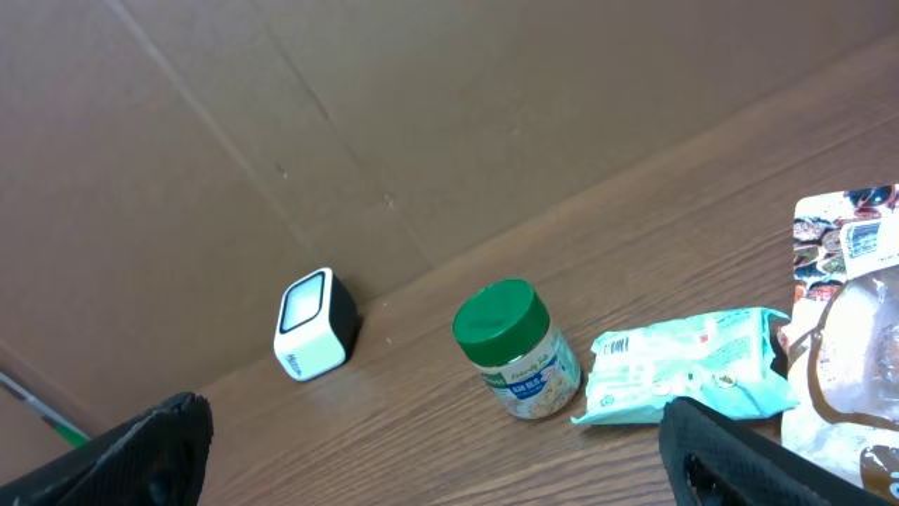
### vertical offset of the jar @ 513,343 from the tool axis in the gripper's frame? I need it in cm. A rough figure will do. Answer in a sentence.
The up/down move of the end effector in its own frame that lines it up with the jar @ 513,343 is 11 cm down.

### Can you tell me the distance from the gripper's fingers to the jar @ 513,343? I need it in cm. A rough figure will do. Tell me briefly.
21 cm in a straight line.

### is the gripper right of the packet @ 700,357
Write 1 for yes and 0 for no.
0

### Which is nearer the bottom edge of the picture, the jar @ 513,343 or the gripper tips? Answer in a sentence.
The gripper tips are closer to the bottom edge than the jar @ 513,343.

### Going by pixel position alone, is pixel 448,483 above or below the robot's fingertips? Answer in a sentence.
In the camera image, pixel 448,483 is below the robot's fingertips.

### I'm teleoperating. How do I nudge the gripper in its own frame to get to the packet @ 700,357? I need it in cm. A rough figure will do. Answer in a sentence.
The gripper should go 15 cm to the right, 10 cm down and 15 cm forward.

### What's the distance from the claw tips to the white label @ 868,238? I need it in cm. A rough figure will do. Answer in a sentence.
That's about 28 cm.

